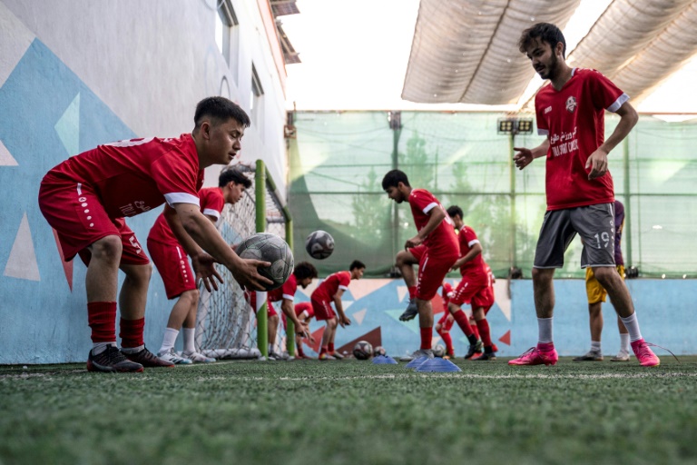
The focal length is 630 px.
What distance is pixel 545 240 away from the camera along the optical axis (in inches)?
131

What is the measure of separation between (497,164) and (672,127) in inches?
138

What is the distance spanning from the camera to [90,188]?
99.4 inches

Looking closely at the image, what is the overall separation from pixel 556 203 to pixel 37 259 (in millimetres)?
2646

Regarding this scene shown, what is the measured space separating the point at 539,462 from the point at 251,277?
1.64 m

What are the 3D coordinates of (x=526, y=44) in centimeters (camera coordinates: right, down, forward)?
(93, -97, 329)

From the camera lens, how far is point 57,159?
335 cm

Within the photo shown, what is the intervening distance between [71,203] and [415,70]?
30.5 ft

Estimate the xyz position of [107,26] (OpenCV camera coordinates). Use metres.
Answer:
(-1.51, -1.28, 3.96)

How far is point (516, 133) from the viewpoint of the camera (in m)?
12.1

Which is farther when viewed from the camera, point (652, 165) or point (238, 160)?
point (652, 165)

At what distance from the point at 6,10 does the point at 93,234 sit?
4.15ft

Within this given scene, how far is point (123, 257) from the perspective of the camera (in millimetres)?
2852

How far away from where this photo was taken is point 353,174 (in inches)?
467

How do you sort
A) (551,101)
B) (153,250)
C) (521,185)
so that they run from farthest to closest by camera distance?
1. (521,185)
2. (153,250)
3. (551,101)

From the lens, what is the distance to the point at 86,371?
2523 mm

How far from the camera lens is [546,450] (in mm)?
746

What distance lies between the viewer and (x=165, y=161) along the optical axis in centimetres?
240

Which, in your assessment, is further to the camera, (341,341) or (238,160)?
(341,341)

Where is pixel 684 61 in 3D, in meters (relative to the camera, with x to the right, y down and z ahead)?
(5.39, -2.74, 10.18)

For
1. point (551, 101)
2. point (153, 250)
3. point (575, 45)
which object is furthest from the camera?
point (575, 45)

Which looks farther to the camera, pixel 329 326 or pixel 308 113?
pixel 308 113

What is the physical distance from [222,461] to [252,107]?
9.41 m
